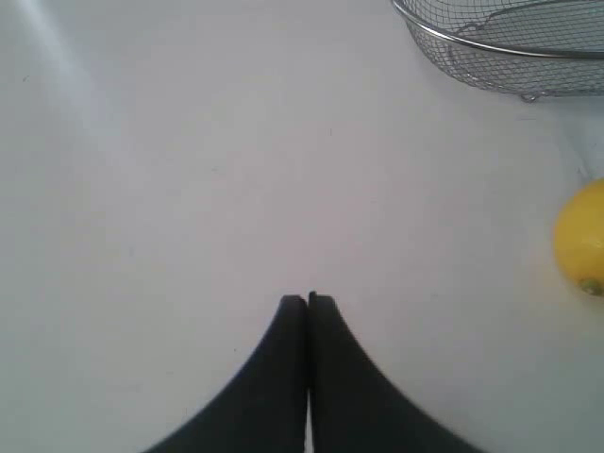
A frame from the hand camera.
Work out how far left or right the lemon at [579, 224] is from the claw. Use millimeters. Tell me briefly. Answer: 122 mm to the right, more or less.
how far r the fingers from the basket at [489, 54]
Use millimeters. Tell me briefly. Answer: Approximately 226 mm.
Please estimate how far the lemon at [579, 224] lies ahead of the gripper tips along its pointing axis. Use millimeters. Tell me briefly. Answer: 91 mm from the fingertips.
